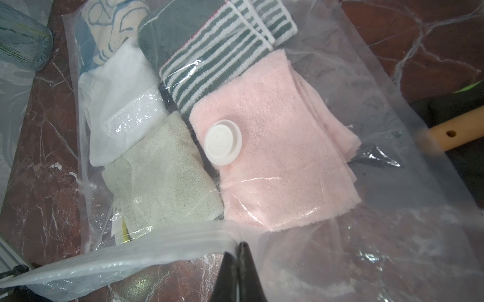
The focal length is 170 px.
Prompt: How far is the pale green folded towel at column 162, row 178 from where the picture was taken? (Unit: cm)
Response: 24 cm.

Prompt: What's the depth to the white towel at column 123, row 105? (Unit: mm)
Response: 283 mm.

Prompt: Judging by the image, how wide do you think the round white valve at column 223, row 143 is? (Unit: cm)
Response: 4 cm.

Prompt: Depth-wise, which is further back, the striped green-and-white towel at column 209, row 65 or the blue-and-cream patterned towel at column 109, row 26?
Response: The blue-and-cream patterned towel.

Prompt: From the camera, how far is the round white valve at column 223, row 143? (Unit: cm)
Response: 17 cm.

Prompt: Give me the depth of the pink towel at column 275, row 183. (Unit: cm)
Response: 17 cm.

